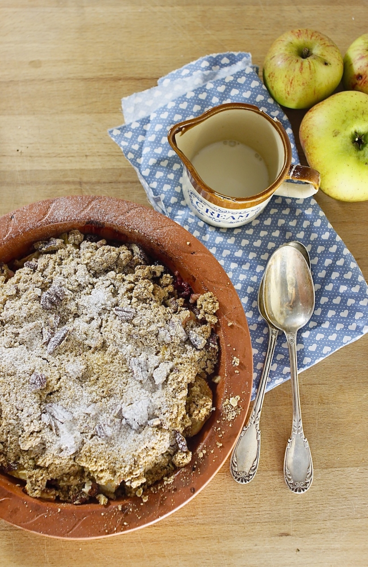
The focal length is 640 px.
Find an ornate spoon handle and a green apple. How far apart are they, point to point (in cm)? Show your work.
Ornate spoon handle: at (297, 437), depth ≈ 52.4 cm
Green apple: at (302, 68), depth ≈ 53.4 cm
Offset in the image plane ≈ 30.6 cm
Depth offset = 53.4 - 52.4 = 1.0 cm
Total distance = √(offset in the image plane² + depth offset²) = √(30.6² + 1.0²) = 30.6 cm
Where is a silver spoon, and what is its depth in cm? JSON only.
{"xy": [290, 319], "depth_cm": 52.3}
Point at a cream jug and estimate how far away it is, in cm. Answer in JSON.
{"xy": [237, 164], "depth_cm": 55.1}
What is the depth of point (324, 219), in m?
0.549
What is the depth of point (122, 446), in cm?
43.6
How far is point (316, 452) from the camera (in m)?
0.536
